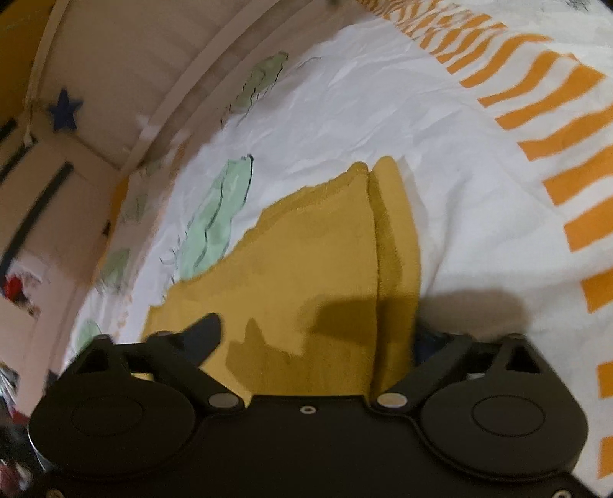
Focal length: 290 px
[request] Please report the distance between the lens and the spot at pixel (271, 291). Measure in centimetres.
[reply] 19.3 centimetres
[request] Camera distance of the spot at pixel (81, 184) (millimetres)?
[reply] 1046 millimetres
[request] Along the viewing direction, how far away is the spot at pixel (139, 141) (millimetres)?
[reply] 1065 millimetres
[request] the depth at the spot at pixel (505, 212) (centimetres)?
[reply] 10.9 centimetres
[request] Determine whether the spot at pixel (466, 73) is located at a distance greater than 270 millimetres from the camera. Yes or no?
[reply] no
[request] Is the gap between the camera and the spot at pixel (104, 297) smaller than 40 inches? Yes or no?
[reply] yes
